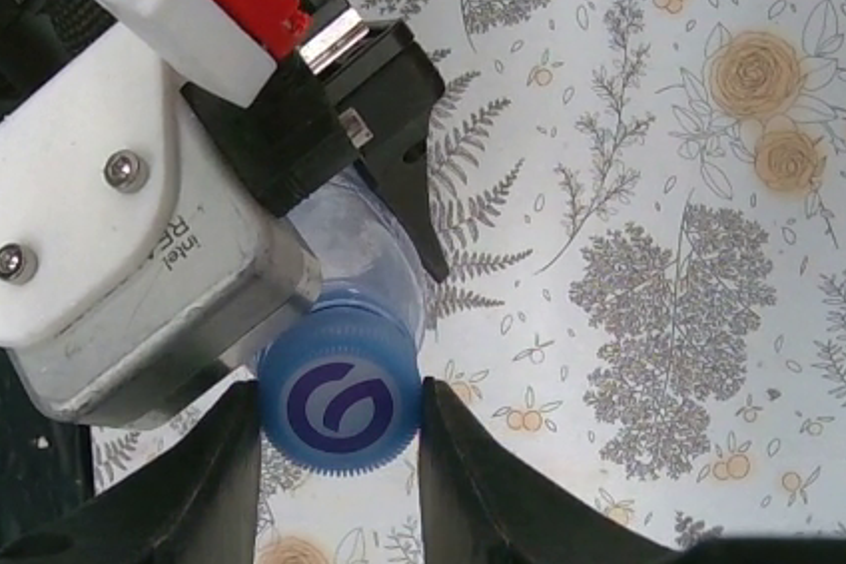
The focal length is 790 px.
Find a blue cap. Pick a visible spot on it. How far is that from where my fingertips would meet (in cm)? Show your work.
Where the fingertips would meet: pixel (342, 398), depth ~ 14.9 cm
Blue cap: pixel (338, 377), depth ~ 13.9 cm
Forward = object depth - fingertip depth = 13.9 - 14.9 = -1.0 cm
Right of the fingertips ~ -0.1 cm
Down from the fingertips ~ -0.5 cm
Distance = sqrt(forward**2 + right**2 + down**2) = sqrt((-1.0)**2 + (-0.1)**2 + (-0.5)**2) = 1.1 cm
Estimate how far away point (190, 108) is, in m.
0.108
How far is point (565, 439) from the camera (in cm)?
37.6
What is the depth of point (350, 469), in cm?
14.7
